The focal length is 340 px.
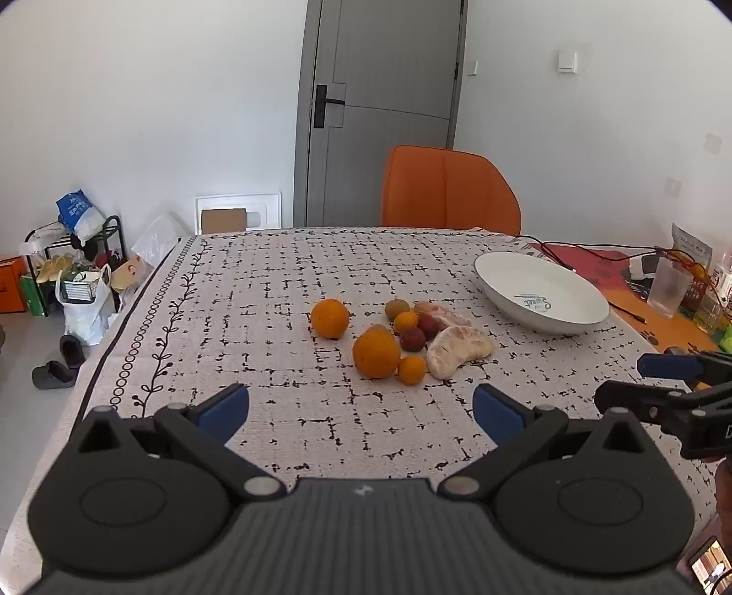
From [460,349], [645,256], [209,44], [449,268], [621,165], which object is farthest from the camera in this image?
[209,44]

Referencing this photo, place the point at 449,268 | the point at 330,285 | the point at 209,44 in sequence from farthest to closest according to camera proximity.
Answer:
the point at 209,44, the point at 449,268, the point at 330,285

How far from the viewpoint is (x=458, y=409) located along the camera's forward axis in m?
0.264

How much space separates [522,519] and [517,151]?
1.550 m

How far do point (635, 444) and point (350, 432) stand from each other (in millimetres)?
201

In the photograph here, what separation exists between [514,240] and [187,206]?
1601mm

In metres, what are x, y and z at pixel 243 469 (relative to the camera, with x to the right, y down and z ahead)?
(-0.025, 0.035, 0.063)

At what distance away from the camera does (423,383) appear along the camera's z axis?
0.291m

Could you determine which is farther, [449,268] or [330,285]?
[449,268]

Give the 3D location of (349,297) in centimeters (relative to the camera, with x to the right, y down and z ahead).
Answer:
(-1.6, -0.9, 40.1)

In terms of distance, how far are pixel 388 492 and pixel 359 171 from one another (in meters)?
1.833

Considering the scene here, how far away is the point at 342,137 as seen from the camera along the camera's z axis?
1619 mm

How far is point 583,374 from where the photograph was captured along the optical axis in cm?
30.9

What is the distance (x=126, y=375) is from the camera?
24.8cm

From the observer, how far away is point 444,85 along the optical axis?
157.6cm

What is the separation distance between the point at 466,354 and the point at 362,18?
1.805 meters

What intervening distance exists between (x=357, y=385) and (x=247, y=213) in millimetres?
1617

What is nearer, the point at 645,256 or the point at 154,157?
the point at 645,256

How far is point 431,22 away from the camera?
1.358 metres

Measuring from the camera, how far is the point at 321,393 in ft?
0.888

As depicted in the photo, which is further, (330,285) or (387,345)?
(330,285)

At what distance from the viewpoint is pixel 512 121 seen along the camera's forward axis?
49.36 inches

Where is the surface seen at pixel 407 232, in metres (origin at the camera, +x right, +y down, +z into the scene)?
(0.087, -0.141, 0.646)
